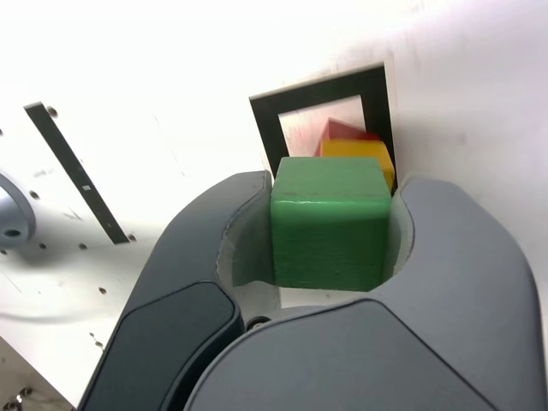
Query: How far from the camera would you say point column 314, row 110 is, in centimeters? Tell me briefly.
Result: Measured from the camera, point column 314, row 110 is 25 cm away.
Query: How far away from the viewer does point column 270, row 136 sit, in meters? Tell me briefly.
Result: The z-distance from the camera to point column 270, row 136 is 0.26 m.
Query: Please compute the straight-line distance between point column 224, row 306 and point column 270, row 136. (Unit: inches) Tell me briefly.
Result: Measured point to point, point column 224, row 306 and point column 270, row 136 are 8 in apart.
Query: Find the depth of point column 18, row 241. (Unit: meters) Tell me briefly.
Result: The depth of point column 18, row 241 is 0.35 m.
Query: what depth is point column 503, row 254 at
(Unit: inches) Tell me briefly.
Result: In camera coordinates, point column 503, row 254 has a depth of 3 in.
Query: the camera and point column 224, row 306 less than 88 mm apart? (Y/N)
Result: Y
